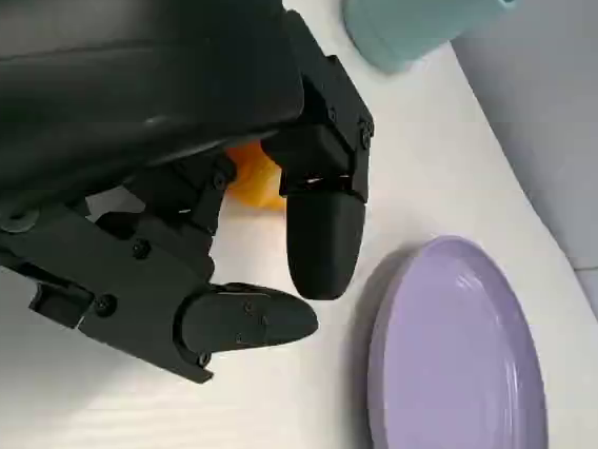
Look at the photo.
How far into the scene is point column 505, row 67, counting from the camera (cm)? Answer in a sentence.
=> The z-distance from the camera to point column 505, row 67 is 44.6 cm.
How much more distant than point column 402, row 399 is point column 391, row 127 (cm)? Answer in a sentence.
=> The distance from the camera to point column 391, row 127 minus the distance to point column 402, row 399 comes out to 7.2 cm.
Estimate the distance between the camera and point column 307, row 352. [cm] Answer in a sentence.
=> Point column 307, row 352 appears at a camera distance of 20.8 cm.
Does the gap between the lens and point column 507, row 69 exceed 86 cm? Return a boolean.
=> False
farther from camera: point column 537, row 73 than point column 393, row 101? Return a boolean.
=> True
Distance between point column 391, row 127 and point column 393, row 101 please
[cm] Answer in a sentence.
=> The estimated distance from point column 393, row 101 to point column 391, row 127 is 2.6 cm.
